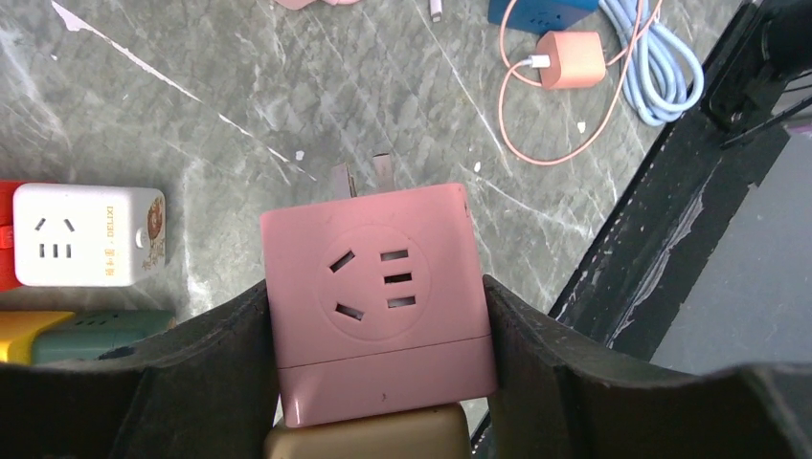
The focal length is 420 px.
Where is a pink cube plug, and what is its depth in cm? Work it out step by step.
Pixel: (384, 335)
Edges: (361, 197), (393, 413)
Size in the image = sqrt((393 - 361)^2 + (413 - 197)^2) = 218 px
Physical size: about 5.8 cm
Depth = focal length * physical size / size in the image = 420 * 5.8 / 218 = 11.2 cm
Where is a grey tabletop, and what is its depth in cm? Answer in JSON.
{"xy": [191, 116], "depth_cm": 28.5}
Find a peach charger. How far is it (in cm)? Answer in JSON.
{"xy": [573, 59], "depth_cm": 32.3}
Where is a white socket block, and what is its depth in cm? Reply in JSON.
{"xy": [88, 234], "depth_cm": 22.4}
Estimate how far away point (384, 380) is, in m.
0.109
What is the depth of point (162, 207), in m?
0.274
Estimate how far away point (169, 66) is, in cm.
27.9
